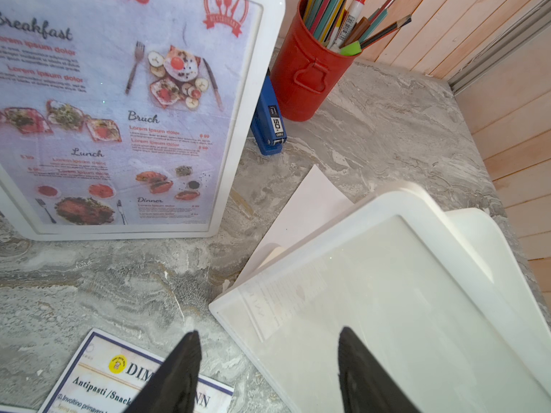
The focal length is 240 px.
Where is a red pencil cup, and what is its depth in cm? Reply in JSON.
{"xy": [307, 70], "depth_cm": 29.3}
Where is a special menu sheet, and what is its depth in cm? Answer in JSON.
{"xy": [91, 74], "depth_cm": 12.1}
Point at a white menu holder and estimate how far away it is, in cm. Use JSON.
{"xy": [408, 272], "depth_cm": 11.1}
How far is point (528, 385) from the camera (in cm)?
10.0
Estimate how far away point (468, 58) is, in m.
0.582
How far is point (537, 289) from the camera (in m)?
0.469
